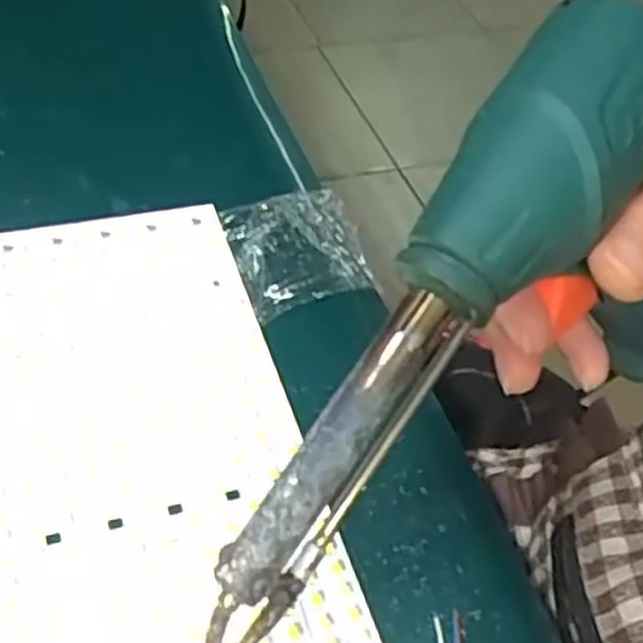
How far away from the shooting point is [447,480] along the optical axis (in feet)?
0.89

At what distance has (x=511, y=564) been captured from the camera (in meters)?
0.26

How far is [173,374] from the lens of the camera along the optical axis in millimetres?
281

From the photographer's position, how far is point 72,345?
0.28 m

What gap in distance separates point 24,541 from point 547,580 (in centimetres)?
18.9

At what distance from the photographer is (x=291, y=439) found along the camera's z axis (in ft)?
0.90

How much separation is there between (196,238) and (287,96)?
4.209 ft

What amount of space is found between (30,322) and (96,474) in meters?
0.06

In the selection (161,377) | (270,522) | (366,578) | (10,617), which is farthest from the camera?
(161,377)

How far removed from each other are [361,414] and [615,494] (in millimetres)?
162

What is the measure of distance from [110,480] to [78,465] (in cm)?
1.1

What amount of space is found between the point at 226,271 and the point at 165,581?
119mm

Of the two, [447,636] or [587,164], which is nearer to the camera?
[587,164]

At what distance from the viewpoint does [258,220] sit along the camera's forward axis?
0.32 meters

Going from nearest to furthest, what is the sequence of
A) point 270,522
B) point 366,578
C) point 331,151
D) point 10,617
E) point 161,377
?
point 270,522, point 10,617, point 366,578, point 161,377, point 331,151

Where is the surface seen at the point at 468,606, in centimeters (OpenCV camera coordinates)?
(4.2, 8.2, 24.8)

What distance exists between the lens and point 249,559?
0.19 meters

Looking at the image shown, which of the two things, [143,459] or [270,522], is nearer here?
[270,522]

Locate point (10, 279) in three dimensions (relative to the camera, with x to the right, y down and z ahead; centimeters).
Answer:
(-11.3, -1.5, 29.5)

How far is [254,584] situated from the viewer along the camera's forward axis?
0.19m

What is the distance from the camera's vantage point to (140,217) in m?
0.32

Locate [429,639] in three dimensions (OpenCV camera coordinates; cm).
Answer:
(3.0, 8.9, 24.1)

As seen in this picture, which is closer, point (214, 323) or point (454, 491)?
point (454, 491)
